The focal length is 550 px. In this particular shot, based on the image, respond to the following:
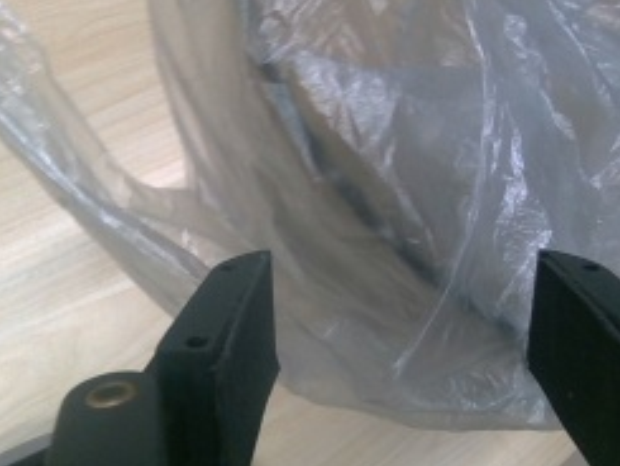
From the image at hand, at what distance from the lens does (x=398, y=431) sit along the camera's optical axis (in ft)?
1.157

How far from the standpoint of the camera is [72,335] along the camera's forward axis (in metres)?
0.319

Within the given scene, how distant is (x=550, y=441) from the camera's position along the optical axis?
0.379m

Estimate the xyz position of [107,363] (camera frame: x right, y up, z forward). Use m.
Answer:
(-0.115, -0.075, 0.320)

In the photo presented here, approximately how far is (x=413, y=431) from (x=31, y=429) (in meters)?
0.227

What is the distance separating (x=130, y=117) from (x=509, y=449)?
341 mm

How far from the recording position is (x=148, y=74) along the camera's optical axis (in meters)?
0.373

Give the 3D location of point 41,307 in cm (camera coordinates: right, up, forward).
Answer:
(-15.1, -4.3, 31.9)

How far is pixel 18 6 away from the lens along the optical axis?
1.191 ft

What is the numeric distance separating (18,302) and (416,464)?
261 millimetres

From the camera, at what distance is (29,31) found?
354 millimetres

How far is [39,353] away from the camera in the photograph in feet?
1.025

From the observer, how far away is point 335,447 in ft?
1.116

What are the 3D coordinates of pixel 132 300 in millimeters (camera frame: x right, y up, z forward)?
(-105, -40, 333)

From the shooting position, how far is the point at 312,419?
341 millimetres

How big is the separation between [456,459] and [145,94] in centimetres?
31.9
